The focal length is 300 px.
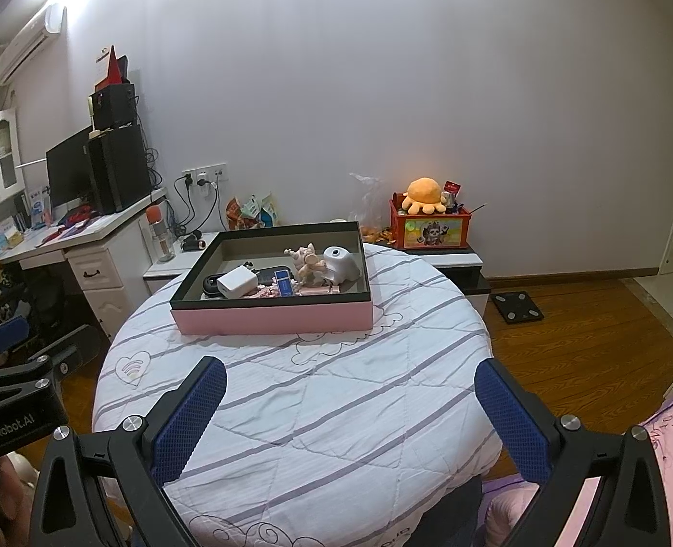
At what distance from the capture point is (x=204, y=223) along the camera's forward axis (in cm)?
141.3

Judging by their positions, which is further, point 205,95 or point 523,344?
point 523,344

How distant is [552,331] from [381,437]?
1479mm

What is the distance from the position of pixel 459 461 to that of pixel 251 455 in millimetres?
195

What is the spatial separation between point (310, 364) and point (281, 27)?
1.34 meters

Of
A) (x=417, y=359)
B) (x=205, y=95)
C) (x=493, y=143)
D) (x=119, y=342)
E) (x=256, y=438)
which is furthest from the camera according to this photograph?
(x=493, y=143)

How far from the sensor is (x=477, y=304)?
1.19m

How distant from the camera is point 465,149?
1215 mm

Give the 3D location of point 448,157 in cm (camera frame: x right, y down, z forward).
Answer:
(51.5, -54.3, 124.0)

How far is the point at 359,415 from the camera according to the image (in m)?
0.27

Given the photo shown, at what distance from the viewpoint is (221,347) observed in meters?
0.37

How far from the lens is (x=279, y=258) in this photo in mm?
566

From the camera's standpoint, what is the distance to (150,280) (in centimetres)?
114.9

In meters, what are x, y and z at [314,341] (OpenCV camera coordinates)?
(-0.029, 0.087, 0.374)

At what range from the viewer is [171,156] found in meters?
1.24

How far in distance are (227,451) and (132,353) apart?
0.23 m

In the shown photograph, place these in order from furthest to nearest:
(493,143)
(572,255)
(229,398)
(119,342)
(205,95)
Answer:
1. (572,255)
2. (493,143)
3. (205,95)
4. (119,342)
5. (229,398)

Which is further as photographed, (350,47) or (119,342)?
(350,47)

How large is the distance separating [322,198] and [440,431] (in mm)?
1231

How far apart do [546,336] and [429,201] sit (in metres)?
0.93

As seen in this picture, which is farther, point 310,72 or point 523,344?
point 523,344

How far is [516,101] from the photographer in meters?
1.06

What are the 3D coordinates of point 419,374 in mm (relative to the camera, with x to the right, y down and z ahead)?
(92, 113, 310)
